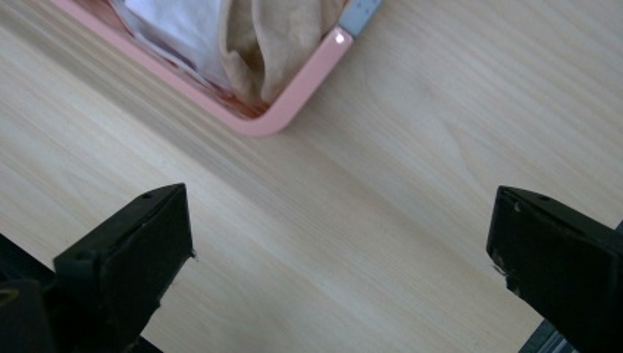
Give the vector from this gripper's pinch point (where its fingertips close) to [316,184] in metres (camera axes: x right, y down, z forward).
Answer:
(-0.005, -0.001, 0.116)

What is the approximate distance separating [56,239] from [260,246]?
152 mm

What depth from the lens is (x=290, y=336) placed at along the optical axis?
23.3 cm

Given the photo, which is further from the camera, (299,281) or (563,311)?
(299,281)

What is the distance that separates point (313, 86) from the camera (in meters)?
0.145

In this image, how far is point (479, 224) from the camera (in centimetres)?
22.8

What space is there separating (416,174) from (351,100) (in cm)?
7.0

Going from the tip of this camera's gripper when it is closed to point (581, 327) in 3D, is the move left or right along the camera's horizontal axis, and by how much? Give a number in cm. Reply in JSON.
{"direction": "right", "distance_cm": 4.5}

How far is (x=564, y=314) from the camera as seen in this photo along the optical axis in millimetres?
67

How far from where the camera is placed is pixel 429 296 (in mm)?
230

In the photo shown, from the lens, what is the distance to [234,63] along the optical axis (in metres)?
0.169

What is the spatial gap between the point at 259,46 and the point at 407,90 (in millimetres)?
107

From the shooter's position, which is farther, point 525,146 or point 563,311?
point 525,146

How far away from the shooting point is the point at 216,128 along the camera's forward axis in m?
0.229

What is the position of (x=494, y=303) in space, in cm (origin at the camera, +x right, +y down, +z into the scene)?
(13.3, 9.2, 22.9)

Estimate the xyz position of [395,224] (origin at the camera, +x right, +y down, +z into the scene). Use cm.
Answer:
(6.1, 3.4, 22.9)

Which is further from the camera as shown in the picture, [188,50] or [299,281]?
[299,281]

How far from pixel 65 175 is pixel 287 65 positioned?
0.182 m

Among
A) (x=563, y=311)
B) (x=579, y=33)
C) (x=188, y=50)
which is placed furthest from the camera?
(x=579, y=33)

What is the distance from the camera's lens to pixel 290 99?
5.71 inches

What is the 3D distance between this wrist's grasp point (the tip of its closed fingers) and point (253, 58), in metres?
0.120

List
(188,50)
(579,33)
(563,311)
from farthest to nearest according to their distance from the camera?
(579,33), (188,50), (563,311)

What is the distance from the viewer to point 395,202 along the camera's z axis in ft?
0.749

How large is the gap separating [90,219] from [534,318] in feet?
1.085

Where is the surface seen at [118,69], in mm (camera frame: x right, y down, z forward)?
(-139, -77, 228)

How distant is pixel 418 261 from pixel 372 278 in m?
0.035

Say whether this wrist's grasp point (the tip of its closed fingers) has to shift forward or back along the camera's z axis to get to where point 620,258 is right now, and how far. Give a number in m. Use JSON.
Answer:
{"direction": "back", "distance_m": 0.056}
